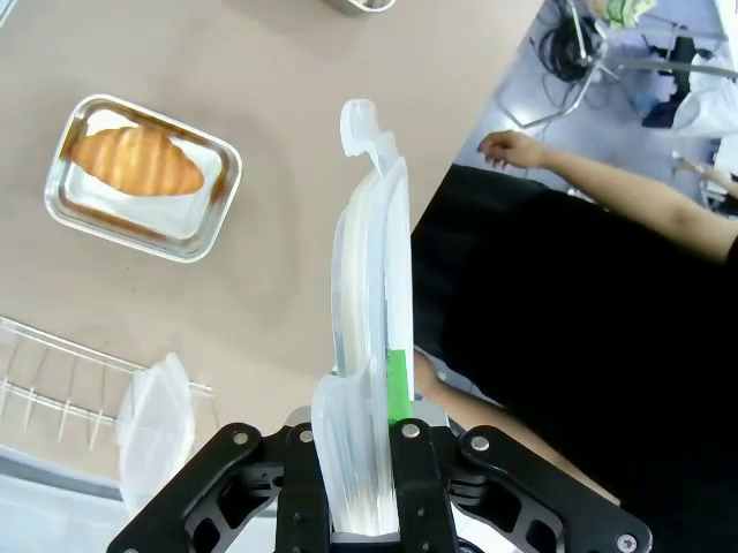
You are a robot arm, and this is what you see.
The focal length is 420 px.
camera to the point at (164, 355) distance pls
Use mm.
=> About 472mm from the camera.
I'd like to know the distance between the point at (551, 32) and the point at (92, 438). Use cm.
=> Around 228.1cm.
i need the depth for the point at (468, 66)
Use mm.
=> Roughly 532mm.
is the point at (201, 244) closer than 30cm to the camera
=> no
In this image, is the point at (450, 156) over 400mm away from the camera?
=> yes
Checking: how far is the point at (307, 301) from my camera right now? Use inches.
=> Its depth is about 21.5in.
